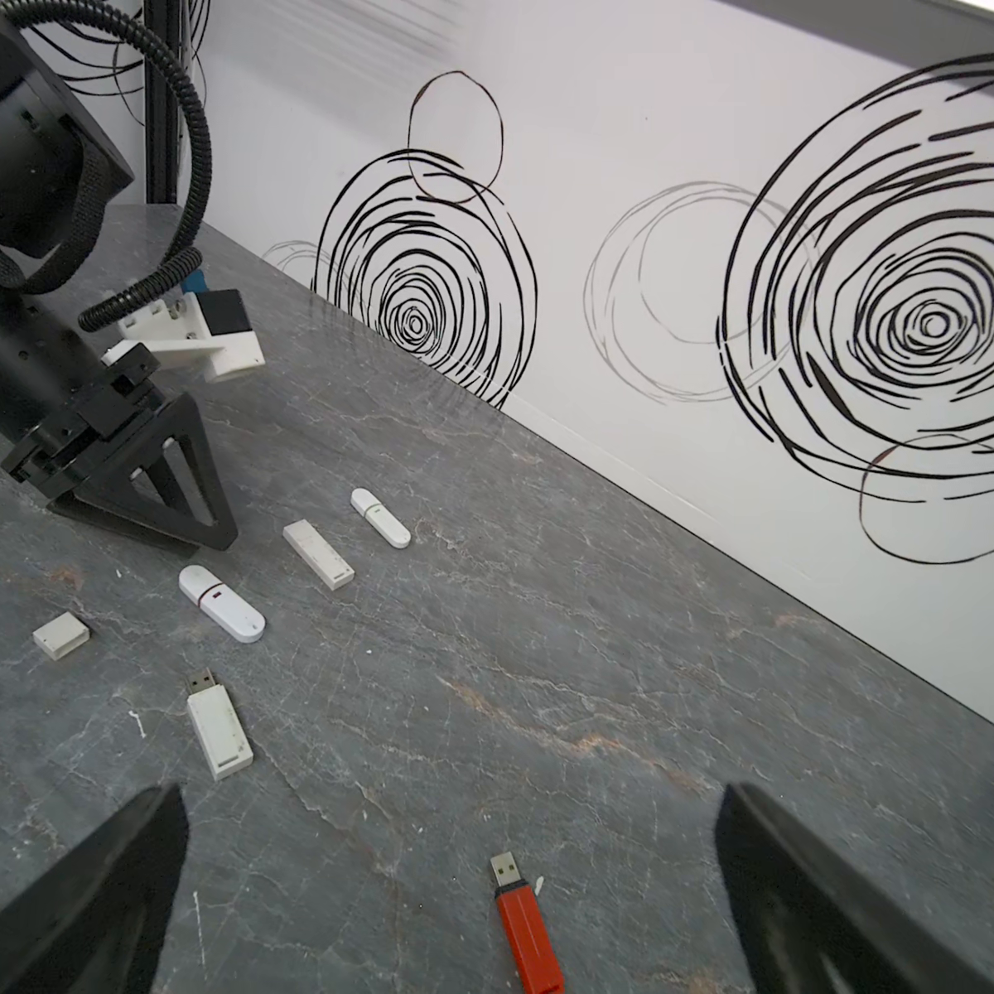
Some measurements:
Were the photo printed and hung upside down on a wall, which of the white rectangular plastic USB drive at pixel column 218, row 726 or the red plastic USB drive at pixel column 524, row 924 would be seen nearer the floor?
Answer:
the white rectangular plastic USB drive
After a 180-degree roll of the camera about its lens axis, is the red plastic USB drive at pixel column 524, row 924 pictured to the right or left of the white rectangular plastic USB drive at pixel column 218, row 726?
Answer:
left
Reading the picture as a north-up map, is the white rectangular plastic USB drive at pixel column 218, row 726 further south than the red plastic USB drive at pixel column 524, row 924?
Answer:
no
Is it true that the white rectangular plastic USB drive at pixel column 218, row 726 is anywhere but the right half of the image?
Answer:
yes
